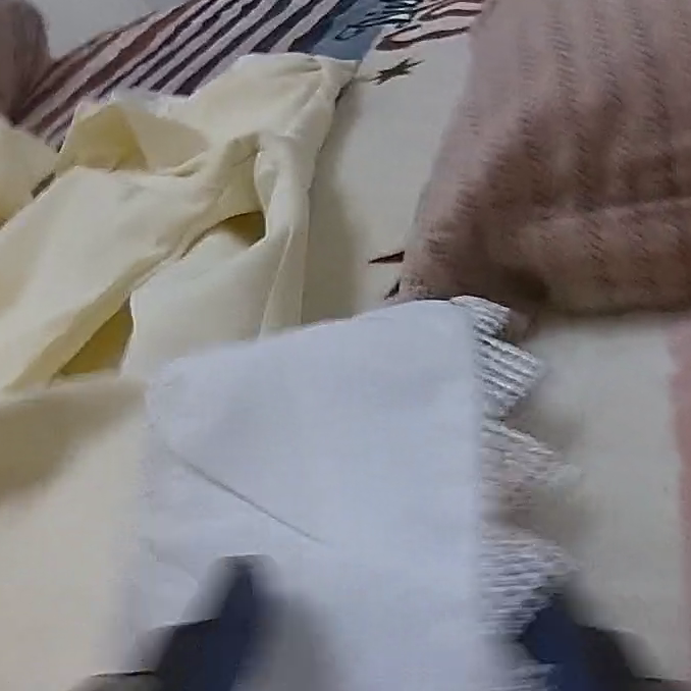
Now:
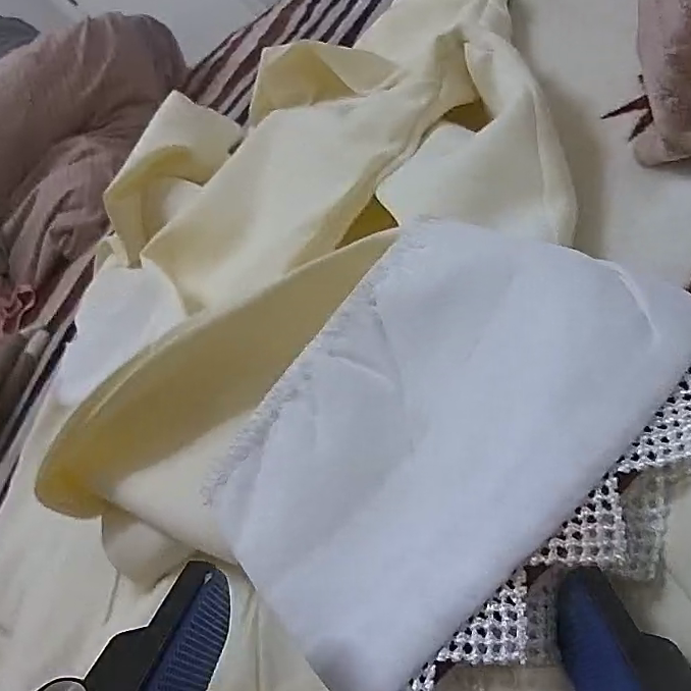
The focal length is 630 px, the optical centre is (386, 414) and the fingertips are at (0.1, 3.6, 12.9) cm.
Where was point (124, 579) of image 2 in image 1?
out of view
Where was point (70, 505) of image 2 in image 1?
out of view
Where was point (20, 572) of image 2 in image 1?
out of view
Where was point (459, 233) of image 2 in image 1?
[156, 415]
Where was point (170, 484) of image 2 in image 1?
out of view
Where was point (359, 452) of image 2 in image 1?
[42, 601]
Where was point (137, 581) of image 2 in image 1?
out of view
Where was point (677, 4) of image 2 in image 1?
[457, 183]
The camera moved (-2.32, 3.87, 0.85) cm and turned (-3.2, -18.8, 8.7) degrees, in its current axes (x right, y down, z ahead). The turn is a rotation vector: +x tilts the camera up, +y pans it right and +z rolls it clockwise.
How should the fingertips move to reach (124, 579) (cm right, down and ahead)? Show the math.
Same point in image 1: out of view, so can't triangulate
Depth by eye: about 22.1 cm
Right of the camera: about -10.0 cm
Down from the camera: about 6.3 cm
From the fingertips = (right, down, depth) - fingertips = (-10.0, 6.3, 22.1) - (0.1, 3.6, 12.9) = (-10.1, 2.7, 9.2) cm
Between the fingers? no
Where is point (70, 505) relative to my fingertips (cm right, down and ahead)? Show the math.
Same point in image 1: out of view, so can't triangulate
Depth by eye: about 21.1 cm
Right of the camera: about -11.7 cm
Down from the camera: about 3.4 cm
From the fingertips = (right, down, depth) - fingertips = (-11.7, 3.4, 21.1) - (0.1, 3.6, 12.9) = (-11.8, -0.2, 8.2) cm
Between the fingers? no
